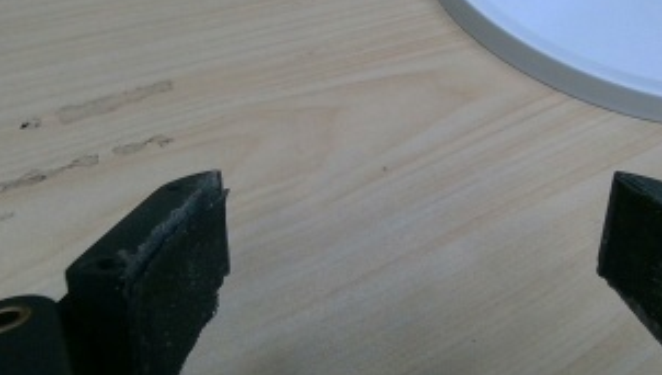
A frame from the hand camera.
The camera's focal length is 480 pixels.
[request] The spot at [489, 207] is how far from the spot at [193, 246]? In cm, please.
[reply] 10.6cm
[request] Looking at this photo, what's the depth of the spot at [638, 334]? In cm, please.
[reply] 13.2cm
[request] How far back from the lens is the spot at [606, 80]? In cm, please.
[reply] 17.7cm
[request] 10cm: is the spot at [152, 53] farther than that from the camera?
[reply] yes
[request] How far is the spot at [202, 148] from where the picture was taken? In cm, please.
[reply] 17.1cm
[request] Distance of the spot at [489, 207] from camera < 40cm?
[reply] yes
